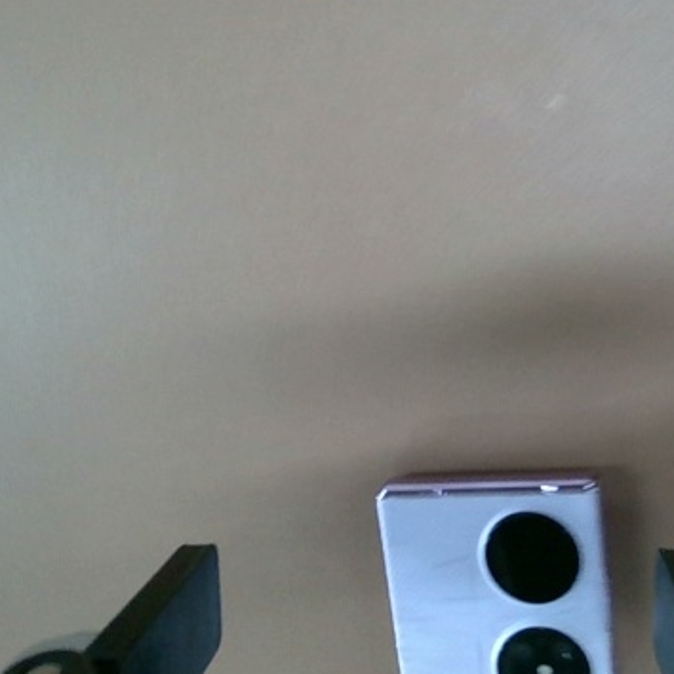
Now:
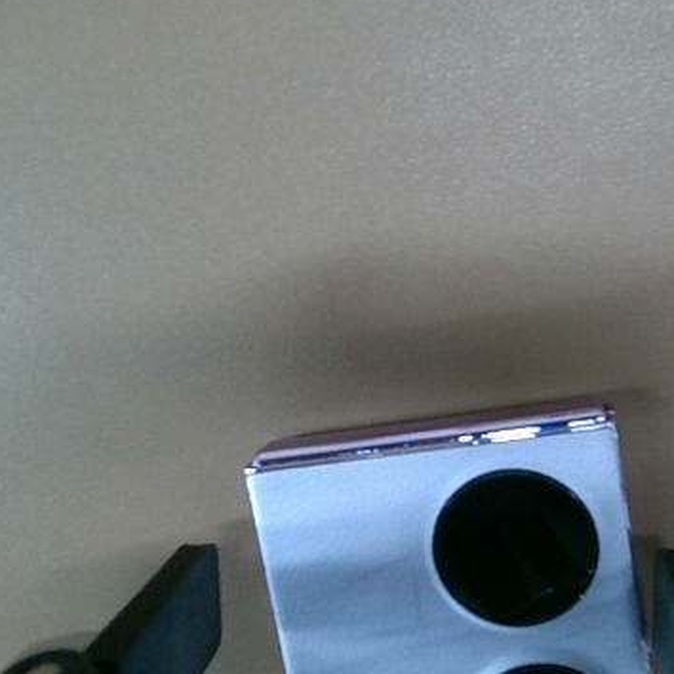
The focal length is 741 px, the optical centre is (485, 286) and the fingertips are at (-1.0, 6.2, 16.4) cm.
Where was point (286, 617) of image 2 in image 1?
[395, 584]
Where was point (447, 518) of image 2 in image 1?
[493, 536]
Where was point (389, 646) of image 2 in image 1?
[454, 608]
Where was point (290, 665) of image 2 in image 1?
[395, 611]
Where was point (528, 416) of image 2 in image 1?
[543, 479]
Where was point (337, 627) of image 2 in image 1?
[424, 593]
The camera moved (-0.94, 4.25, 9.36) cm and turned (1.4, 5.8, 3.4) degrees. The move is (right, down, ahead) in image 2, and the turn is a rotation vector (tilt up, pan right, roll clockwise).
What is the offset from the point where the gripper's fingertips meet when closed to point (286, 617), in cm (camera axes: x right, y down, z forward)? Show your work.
Match in image 1: (395, 584)
Lens distortion: small
Without the rotation = (395, 584) rotated by (-1.4, -5.8, -3.4) degrees = (335, 618)
Disparity in x = 335 - 286 = 49 px
Pixels from centre = 335 - 485 = -150 px
Depth = (focal length · move right - pixels from centre · move ahead) / disparity = (741 · (-0.94) - (-150) · 9.36) / 49 = (-696.54 - (-1404)) / 49 = 707.46 / 49 = 14.4 cm
Right of the camera = (x - centre x) · depth / focal length = (286 - 485) · 14.4 / 741 = -3.9 cm
Down from the camera = (y - centre y) · depth / focal length = (617 - 286) · 14.4 / 741 = 6.4 cm
Offset = (right, down, depth) - fingertips = (-3.9, 6.4, 14.4) - (-1.0, 6.2, 16.4) = (-2.9, 0.2, -2.0) cm
Between the fingers? maybe
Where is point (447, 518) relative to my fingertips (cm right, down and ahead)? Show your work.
Match in image 1: (493, 536)
Lens distortion: small
Without the rotation = (493, 536) rotated by (-1.4, -5.8, -3.4) degrees = (433, 558)
Disparity in y = 558 - 518 = 40 px
Pixels from centre = 558 - 286 = 272 px
Depth = (focal length · move down - pixels from centre · move ahead) / disparity = (741 · 4.25 - 272 · 9.36) / 40 = (3149.25 - 2545.92) / 40 = 603.33 / 40 = 15.1 cm
Right of the camera = (x - centre x) · depth / focal length = (447 - 485) · 15.1 / 741 = -0.8 cm
Down from the camera = (y - centre y) · depth / focal length = (518 - 286) · 15.1 / 741 = 4.7 cm
Offset = (right, down, depth) - fingertips = (-0.8, 4.7, 15.1) - (-1.0, 6.2, 16.4) = (0.2, -1.5, -1.3) cm
Between the fingers? maybe
